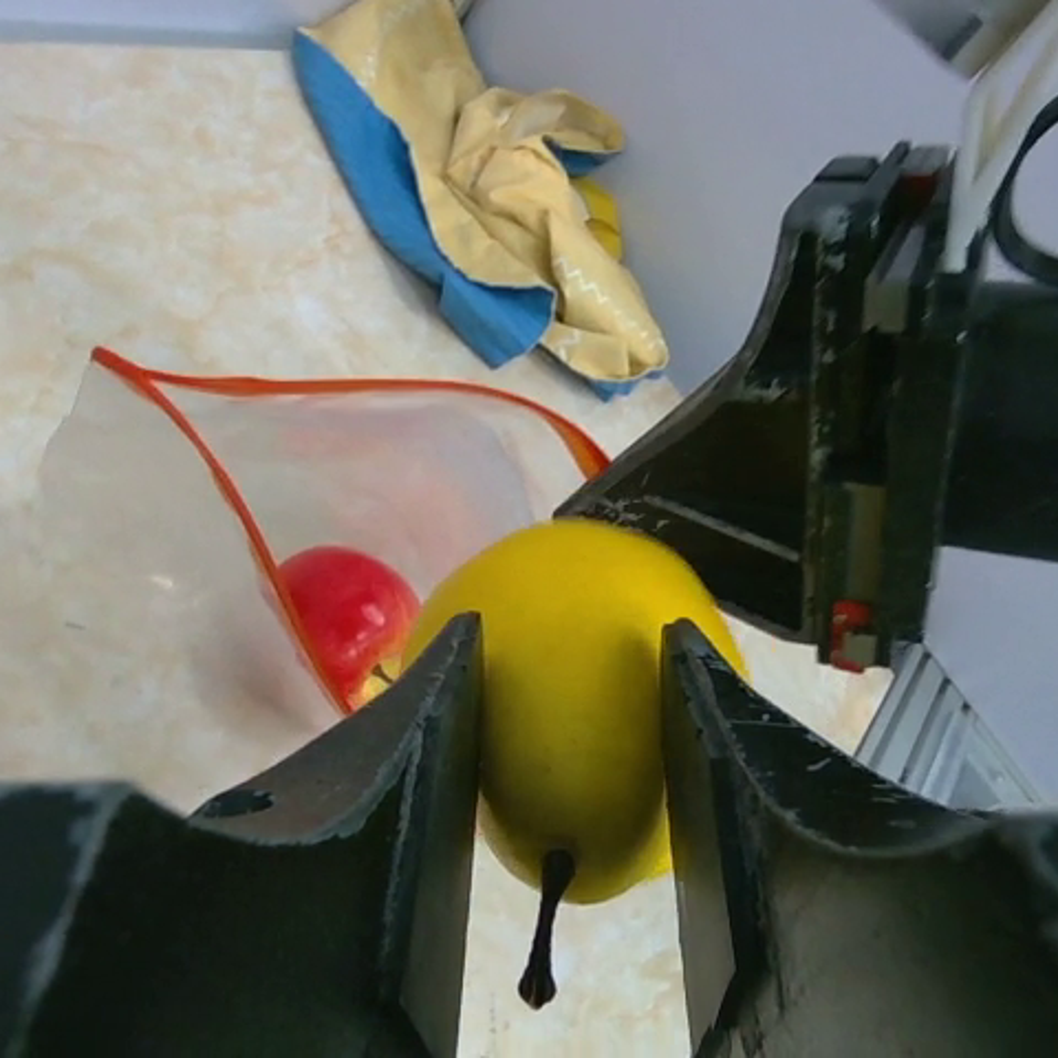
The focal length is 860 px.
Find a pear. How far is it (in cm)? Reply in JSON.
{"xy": [571, 702], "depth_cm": 13.6}
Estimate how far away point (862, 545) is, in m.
0.177
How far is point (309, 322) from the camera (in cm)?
54.3
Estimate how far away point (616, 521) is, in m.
0.226
